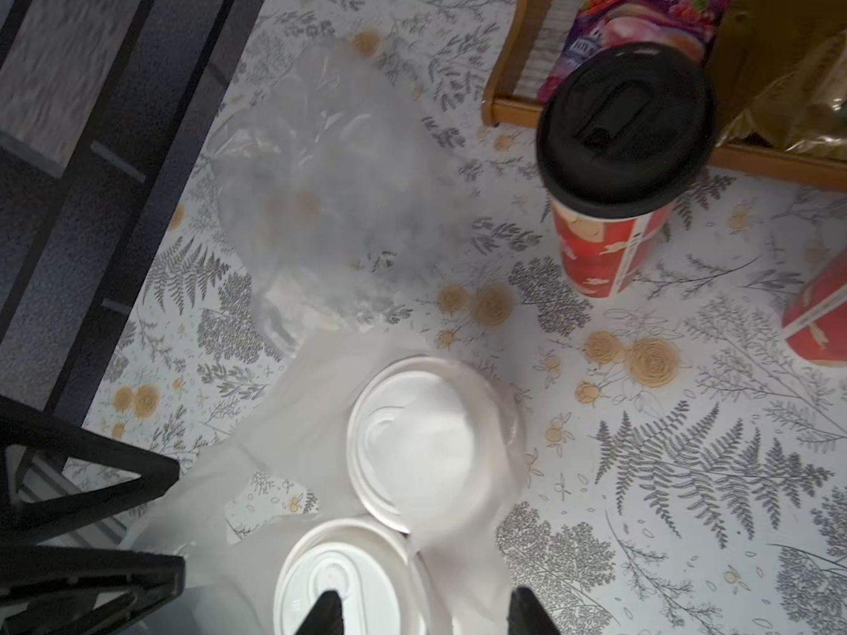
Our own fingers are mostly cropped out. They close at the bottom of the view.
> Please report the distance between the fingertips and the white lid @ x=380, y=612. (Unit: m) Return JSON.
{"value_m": 0.126}
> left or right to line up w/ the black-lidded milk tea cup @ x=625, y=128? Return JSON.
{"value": "right"}
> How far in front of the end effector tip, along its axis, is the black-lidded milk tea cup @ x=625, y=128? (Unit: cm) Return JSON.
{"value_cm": 17.7}
